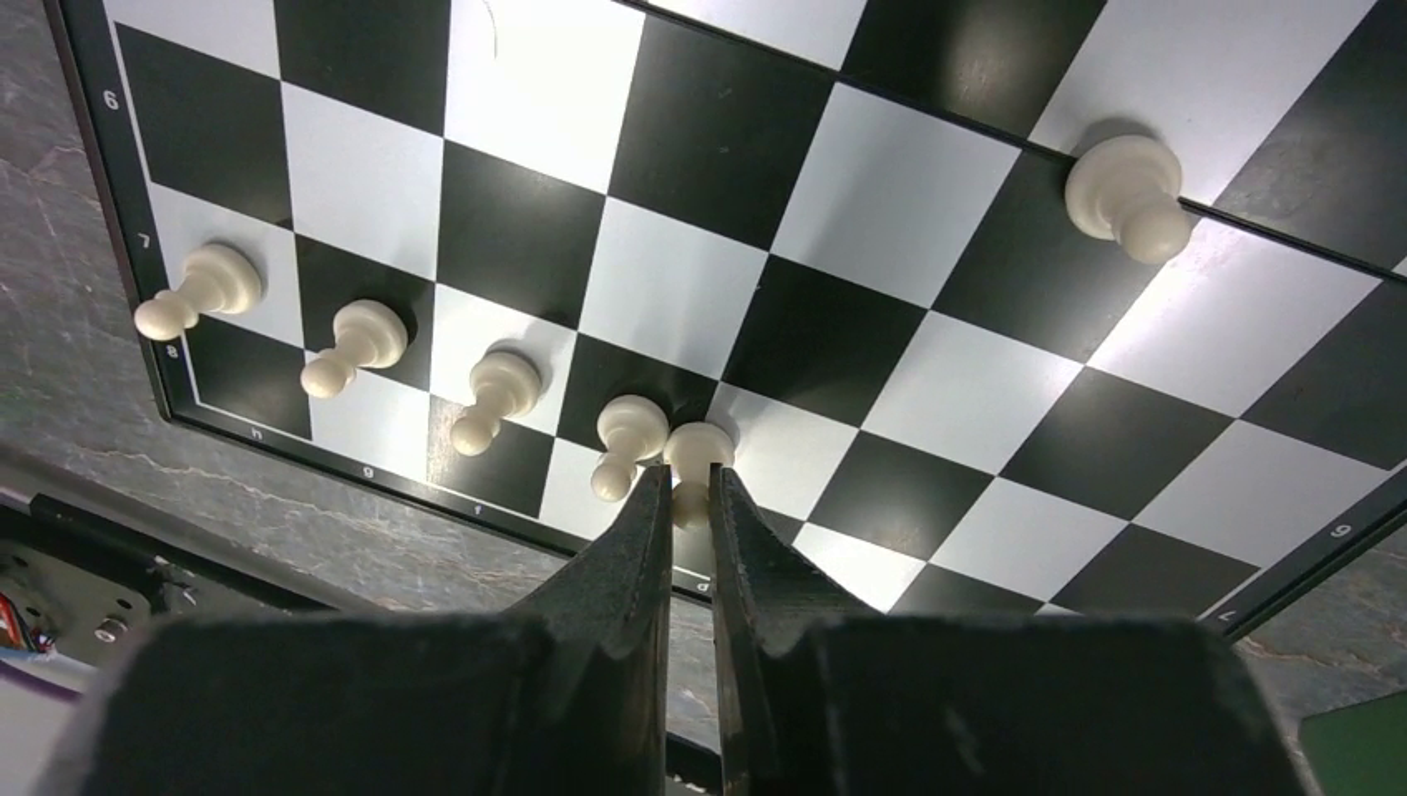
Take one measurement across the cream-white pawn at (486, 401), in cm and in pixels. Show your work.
Physical size ≈ 2.3 cm
Edge pixels: (452, 432), (530, 363)
Apparent size = √((530 - 452)² + (432 - 363)²) = 104 px
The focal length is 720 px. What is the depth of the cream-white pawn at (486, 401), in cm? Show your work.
Distance from the camera = focal length × physical size / apparent size = 720 × 2.3 / 104 = 15.9 cm
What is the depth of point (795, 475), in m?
0.163
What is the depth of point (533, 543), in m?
0.196
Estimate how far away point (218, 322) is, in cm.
16.8
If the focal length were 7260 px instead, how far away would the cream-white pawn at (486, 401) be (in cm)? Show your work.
Distance from the camera = focal length × physical size / apparent size = 7260 × 2.3 / 104 = 160.6 cm
